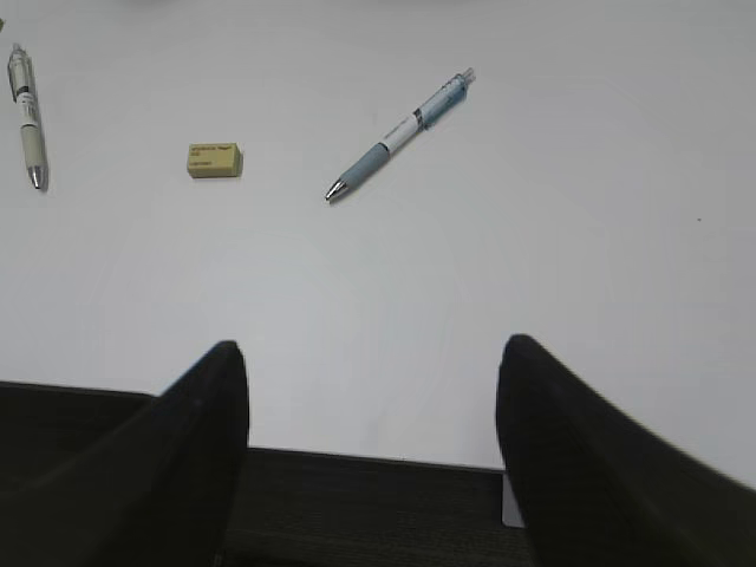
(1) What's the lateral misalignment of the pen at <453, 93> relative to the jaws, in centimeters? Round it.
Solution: 6 centimeters right
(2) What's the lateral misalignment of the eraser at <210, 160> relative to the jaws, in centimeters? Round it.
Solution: 10 centimeters left
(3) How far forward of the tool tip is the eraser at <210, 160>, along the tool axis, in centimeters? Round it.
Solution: about 28 centimeters
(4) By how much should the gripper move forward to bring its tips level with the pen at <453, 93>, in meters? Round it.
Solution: about 0.32 meters
